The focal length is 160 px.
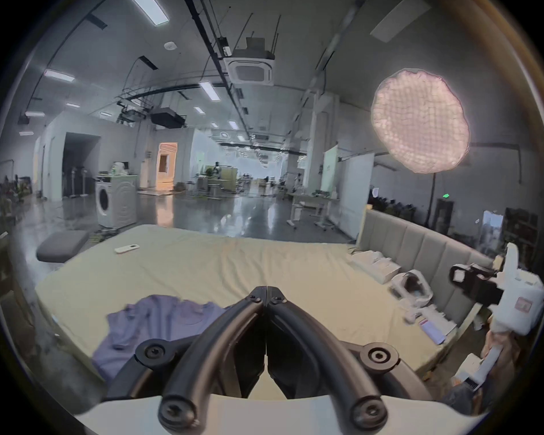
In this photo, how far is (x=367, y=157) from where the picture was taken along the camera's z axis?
8.677 feet

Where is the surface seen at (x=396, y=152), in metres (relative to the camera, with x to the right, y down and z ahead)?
(1.067, -0.558, 1.056)

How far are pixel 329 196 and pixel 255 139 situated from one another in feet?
16.717

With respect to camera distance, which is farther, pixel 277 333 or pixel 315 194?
pixel 315 194

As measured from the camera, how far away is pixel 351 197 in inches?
130.44

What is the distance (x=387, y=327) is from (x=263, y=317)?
2.210 feet

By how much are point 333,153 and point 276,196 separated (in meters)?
3.489

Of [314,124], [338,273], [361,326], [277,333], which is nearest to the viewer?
[277,333]

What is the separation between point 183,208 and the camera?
3957mm

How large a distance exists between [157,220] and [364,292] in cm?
345.5

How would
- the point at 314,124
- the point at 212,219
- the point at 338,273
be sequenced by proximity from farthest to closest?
the point at 314,124
the point at 212,219
the point at 338,273

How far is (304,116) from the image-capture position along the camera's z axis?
6.464 m

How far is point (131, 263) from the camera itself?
0.604m

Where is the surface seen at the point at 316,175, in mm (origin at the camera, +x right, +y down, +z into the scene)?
(1699, -1603, 5961)

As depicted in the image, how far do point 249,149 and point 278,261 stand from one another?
7064 mm

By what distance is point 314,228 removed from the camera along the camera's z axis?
3663 millimetres

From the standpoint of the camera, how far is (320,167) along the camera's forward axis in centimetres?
591.6

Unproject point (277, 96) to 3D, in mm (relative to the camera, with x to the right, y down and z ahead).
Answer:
(234, -5378, 5914)

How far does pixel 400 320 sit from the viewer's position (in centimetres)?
44.6

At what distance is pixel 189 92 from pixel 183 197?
182.61 inches

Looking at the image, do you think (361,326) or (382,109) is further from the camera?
(382,109)

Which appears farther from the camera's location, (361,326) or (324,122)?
(324,122)

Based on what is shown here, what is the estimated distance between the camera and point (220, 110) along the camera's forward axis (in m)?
6.328
